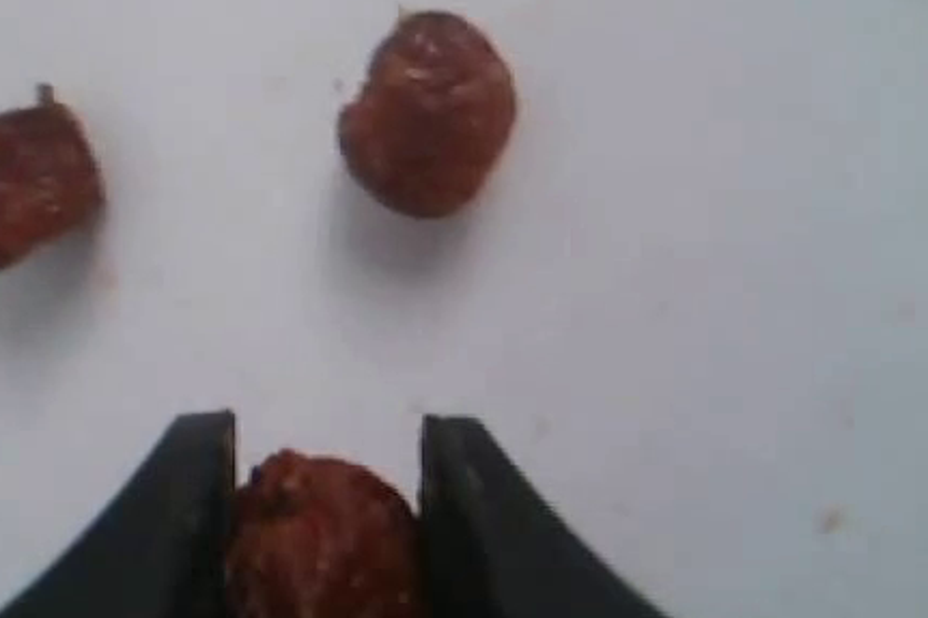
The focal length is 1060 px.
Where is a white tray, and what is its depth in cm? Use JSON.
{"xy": [724, 296], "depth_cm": 13.6}
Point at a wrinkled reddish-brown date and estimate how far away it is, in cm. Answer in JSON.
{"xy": [321, 565], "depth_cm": 10.4}
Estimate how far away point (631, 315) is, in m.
0.141
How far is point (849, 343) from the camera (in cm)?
13.3
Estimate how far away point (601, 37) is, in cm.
13.5
